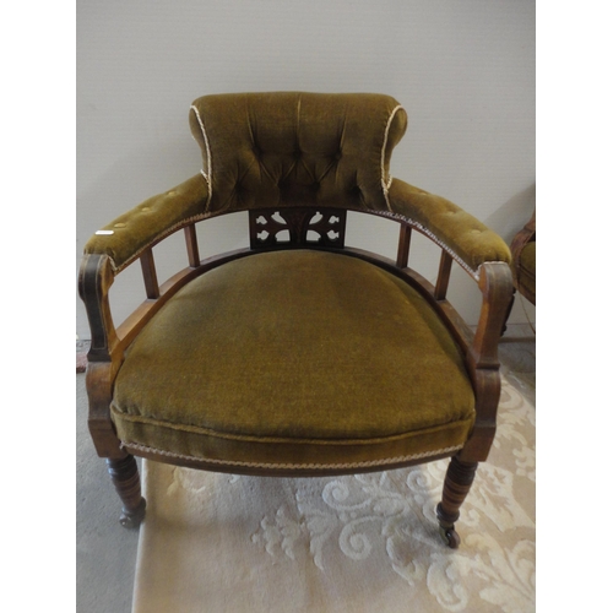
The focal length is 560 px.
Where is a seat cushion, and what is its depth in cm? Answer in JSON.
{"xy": [296, 368], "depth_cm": 78.2}
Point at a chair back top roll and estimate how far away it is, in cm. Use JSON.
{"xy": [296, 148], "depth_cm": 104.8}
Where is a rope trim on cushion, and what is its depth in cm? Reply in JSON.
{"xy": [293, 466], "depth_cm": 78.1}
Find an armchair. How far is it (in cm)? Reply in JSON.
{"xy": [296, 313], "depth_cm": 88.6}
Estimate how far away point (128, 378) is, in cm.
78.5
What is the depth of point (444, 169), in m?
1.28
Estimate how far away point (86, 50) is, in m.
1.09
